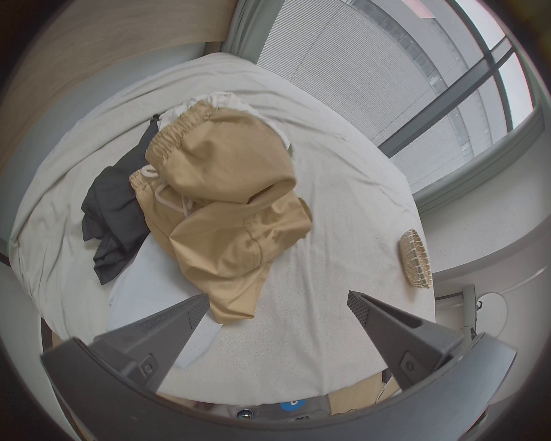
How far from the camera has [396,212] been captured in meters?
0.654

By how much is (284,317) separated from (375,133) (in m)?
1.555

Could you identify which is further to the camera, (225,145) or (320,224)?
(320,224)

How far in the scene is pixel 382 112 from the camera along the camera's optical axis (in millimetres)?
891

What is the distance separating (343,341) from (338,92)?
143.2 centimetres

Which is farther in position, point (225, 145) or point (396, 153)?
point (396, 153)

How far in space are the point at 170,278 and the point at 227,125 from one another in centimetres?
20.2

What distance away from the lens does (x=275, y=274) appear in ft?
0.872

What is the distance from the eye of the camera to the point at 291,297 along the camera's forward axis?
0.260 meters

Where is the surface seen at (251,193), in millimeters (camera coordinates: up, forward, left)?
(25, 134, 21)

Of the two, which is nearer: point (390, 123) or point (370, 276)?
point (370, 276)

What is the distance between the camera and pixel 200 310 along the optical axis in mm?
80

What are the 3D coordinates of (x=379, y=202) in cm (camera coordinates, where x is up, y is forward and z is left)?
(8.4, 57.7, -46.3)

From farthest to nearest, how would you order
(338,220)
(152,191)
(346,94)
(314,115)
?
1. (346,94)
2. (314,115)
3. (338,220)
4. (152,191)

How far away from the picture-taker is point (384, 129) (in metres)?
1.006

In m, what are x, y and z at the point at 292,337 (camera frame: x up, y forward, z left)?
(-0.214, 0.228, -0.032)

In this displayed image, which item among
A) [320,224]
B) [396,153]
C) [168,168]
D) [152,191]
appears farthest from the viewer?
[396,153]

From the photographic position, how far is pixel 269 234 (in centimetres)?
21.0

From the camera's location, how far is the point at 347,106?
0.940 m

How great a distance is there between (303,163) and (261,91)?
0.416 m

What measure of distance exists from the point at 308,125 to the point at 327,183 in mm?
300

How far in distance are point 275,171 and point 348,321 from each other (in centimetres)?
37.0

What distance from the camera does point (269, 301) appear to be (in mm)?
239
